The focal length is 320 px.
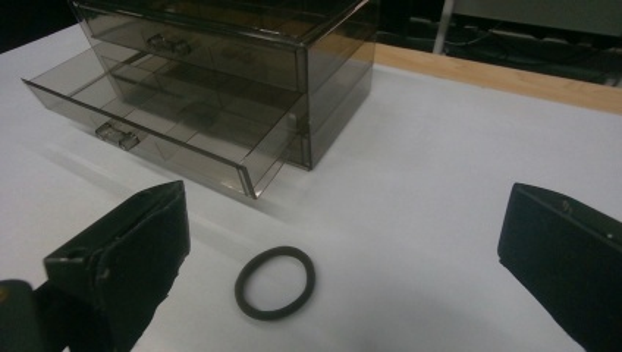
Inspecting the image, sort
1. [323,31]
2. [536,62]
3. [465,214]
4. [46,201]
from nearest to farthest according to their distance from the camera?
[323,31], [465,214], [46,201], [536,62]

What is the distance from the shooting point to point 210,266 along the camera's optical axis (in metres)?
0.209

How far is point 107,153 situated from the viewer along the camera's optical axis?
291 mm

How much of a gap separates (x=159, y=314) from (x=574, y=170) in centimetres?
32.0

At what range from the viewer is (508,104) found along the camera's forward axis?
318 mm

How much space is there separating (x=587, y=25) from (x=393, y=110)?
5.556ft

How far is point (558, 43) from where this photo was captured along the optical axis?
5.205ft

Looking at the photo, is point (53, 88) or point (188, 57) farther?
point (53, 88)

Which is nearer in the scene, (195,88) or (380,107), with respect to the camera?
(195,88)

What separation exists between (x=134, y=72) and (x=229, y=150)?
117mm

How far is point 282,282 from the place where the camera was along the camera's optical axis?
199 mm

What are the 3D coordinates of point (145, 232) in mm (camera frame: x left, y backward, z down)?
(34, -66, 12)

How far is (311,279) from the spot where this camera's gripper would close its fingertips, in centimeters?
10.1

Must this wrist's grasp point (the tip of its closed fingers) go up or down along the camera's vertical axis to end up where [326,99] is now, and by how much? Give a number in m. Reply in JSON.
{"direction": "up", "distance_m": 0.064}

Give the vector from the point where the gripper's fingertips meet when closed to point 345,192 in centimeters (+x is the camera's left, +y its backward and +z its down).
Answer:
(-1.8, -13.5, 0.7)

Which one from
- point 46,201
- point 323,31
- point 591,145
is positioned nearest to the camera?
point 323,31

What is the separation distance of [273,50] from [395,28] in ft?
5.620

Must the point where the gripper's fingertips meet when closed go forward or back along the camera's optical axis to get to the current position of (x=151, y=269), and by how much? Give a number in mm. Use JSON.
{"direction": "back", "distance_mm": 44}

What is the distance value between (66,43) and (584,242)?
61.5cm

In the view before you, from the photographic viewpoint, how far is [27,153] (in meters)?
0.294

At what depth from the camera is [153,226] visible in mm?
69

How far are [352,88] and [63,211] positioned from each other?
0.255 m

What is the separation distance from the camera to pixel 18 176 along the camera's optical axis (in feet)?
0.895

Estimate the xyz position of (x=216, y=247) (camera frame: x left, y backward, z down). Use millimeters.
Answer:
(64, -218, 49)

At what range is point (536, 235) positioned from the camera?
0.077 metres

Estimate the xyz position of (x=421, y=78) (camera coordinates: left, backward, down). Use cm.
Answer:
(-12.6, -36.0, -11.0)

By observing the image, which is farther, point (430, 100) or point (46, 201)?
point (430, 100)
